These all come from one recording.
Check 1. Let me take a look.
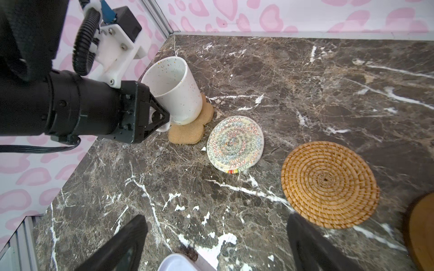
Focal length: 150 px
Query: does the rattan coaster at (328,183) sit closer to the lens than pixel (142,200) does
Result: yes
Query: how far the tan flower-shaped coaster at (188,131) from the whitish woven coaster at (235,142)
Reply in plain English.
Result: ~11.1cm
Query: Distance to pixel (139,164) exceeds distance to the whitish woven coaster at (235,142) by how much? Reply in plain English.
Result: 8.2cm more distance.
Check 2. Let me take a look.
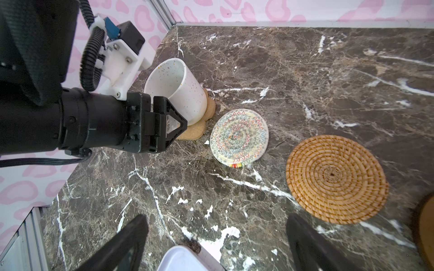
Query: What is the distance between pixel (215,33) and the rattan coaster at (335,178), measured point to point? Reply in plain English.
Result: About 42.1cm.
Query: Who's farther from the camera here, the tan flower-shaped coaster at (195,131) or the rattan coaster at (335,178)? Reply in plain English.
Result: The tan flower-shaped coaster is the more distant one.
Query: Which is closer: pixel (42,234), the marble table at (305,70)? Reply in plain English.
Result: Pretty sure it's the marble table at (305,70).
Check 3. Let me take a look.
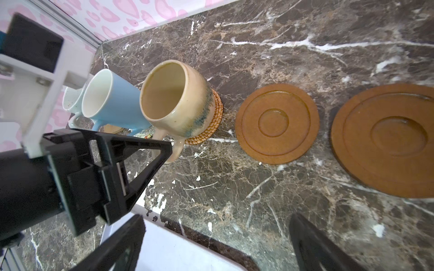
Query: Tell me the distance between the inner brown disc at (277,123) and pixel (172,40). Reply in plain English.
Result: Around 33.6cm.
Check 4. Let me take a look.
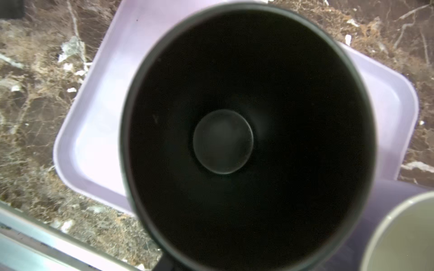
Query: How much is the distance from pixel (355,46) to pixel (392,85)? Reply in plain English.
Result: About 5.3cm.
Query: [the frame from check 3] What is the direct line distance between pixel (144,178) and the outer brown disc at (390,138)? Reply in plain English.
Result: Straight line: 25.4cm.
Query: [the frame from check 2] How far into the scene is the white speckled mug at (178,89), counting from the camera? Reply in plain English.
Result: Approximately 23.8cm.
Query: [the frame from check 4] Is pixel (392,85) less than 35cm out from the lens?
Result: yes
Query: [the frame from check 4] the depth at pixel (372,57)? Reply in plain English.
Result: Estimated at 17.1cm.
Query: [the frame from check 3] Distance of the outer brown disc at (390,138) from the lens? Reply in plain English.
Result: Looks like 15.7cm.
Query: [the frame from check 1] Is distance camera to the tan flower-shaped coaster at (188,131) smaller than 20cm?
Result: no
